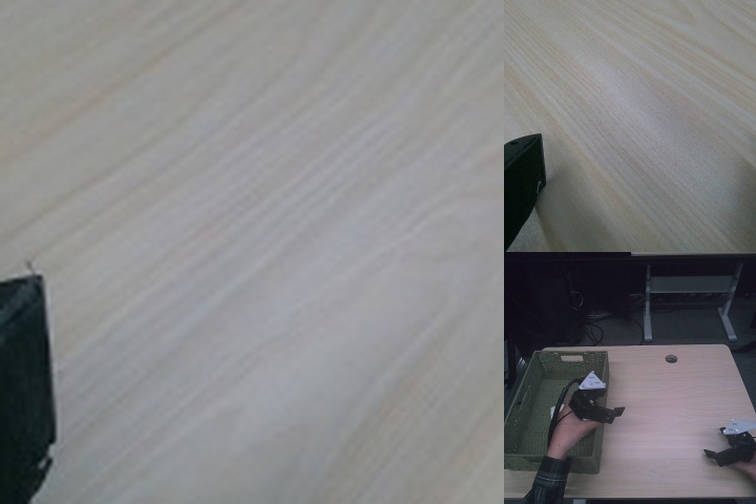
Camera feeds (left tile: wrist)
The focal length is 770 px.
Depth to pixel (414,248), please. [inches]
approx. 11.5 in
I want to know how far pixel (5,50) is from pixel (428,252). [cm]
approx. 21.2 cm
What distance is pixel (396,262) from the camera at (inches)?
approx. 11.4 in
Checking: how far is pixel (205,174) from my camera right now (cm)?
approx. 31.4 cm
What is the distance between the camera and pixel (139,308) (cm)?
approx. 27.8 cm
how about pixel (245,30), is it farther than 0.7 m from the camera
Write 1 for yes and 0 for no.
0
